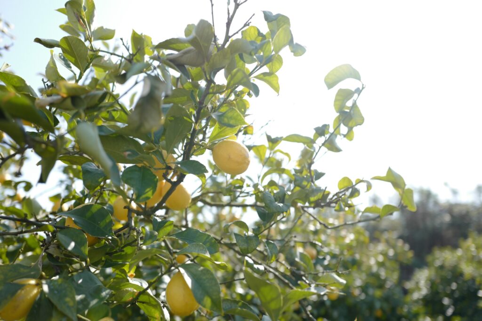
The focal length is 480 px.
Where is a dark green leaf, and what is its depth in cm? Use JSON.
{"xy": [92, 219], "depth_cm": 87.5}
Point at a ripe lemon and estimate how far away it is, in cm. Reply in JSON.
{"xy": [180, 296], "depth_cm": 88.2}
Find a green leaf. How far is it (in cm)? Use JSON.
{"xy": [148, 106], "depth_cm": 65.6}
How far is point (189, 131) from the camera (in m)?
0.908
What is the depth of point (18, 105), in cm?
60.4
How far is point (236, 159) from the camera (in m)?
0.956
